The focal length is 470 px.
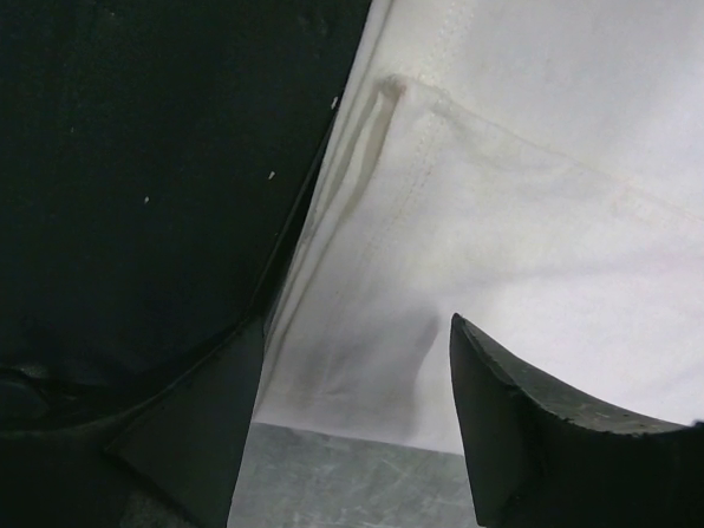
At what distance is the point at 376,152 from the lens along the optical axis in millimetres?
137

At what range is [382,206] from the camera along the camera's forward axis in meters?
0.14

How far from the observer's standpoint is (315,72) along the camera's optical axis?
0.12 meters

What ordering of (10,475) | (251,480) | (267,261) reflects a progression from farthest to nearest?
1. (251,480)
2. (267,261)
3. (10,475)

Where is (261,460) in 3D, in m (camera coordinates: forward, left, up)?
(0.186, 0.036, -0.079)

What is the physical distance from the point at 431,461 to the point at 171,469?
0.459 ft

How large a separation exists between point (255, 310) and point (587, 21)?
13.1cm

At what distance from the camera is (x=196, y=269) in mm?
147

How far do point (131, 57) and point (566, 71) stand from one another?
11.8cm

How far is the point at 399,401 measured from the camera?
0.18m

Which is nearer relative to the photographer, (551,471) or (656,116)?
(551,471)

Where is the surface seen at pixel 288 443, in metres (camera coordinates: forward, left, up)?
(0.184, 0.025, -0.071)

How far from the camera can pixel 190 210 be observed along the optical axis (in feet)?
0.46

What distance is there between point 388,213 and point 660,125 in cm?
9.0

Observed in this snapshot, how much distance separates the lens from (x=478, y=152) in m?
0.14

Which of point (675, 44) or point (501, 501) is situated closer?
point (501, 501)

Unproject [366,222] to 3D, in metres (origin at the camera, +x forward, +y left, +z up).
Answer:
(0.146, -0.005, 0.013)

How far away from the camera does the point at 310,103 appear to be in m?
0.13

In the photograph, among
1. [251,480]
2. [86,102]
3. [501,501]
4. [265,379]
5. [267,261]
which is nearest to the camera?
[501,501]

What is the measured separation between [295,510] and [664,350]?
0.556ft

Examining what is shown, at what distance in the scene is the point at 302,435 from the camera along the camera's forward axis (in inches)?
7.19

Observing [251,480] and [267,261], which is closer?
[267,261]

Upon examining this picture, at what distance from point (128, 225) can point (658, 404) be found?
0.723 ft
